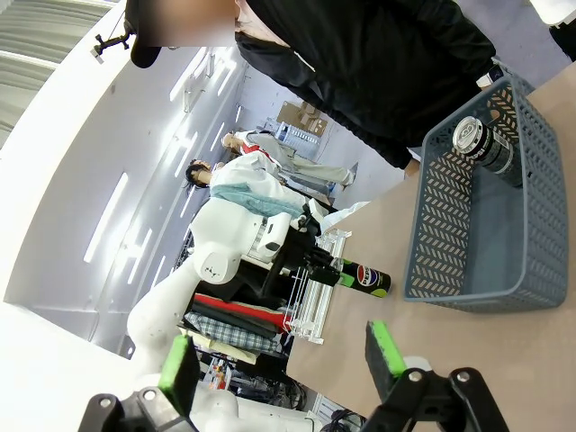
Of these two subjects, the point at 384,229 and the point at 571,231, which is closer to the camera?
the point at 571,231

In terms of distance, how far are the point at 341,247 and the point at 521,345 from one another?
2.289 ft

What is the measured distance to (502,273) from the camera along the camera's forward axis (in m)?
0.41

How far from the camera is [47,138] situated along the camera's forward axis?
1.59 m

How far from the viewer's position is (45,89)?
1618 millimetres

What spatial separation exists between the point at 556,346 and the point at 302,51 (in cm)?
68.9

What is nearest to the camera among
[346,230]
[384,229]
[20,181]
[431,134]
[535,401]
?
[535,401]

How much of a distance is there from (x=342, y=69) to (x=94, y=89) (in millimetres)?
1906

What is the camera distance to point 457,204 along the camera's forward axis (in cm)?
51.8

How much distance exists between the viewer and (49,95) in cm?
162.6

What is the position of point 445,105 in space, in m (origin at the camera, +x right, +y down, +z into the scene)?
(0.365, -0.272, 0.667)

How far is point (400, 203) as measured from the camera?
0.76m

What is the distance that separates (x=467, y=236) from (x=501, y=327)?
18.5 centimetres

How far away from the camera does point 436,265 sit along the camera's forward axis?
486 mm

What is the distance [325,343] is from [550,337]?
2.190 ft

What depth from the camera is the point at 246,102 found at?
16.597ft

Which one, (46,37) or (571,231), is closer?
(571,231)

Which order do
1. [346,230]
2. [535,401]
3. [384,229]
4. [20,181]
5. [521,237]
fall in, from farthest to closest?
[20,181]
[346,230]
[384,229]
[521,237]
[535,401]

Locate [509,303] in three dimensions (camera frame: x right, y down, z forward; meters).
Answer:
(0.270, 0.099, 0.325)

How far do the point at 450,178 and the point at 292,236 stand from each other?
32.4 cm

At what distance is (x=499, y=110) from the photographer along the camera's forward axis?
41.7cm

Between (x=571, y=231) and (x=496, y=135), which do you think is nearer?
(x=571, y=231)

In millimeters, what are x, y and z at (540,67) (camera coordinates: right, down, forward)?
(1189, -729, 1077)
